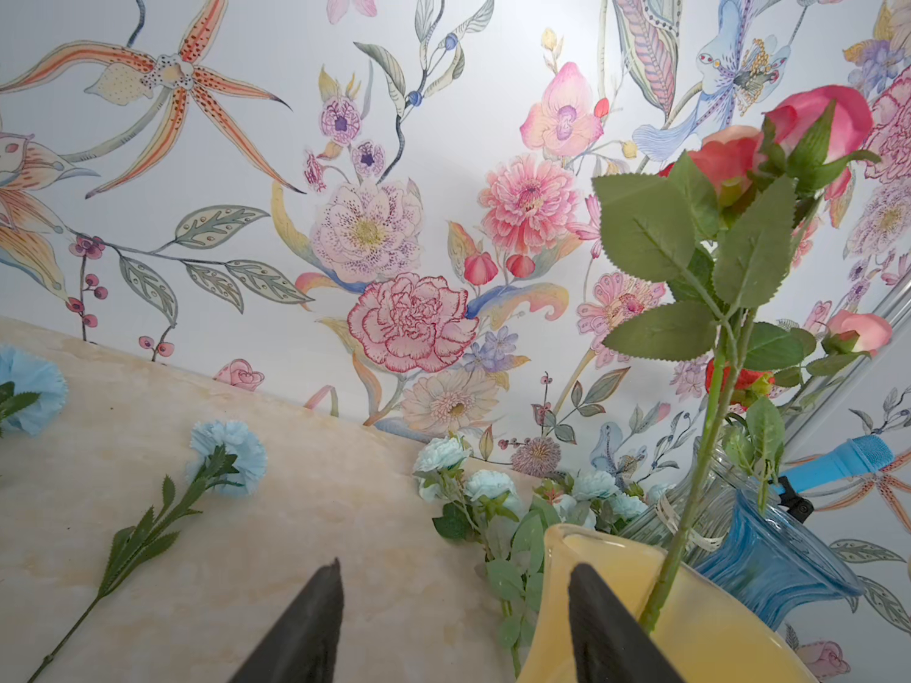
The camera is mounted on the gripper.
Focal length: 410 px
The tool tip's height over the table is 23.5cm.
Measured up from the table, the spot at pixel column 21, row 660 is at 0.0cm.
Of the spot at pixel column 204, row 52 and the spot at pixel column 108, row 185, the spot at pixel column 204, row 52 is higher.
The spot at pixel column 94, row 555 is 0.0cm above the table.
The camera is 30.8cm above the table.
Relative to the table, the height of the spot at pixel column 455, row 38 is 41.1cm.
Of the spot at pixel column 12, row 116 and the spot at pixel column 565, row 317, the spot at pixel column 565, row 317 is higher.
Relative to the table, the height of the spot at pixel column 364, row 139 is 29.6cm.
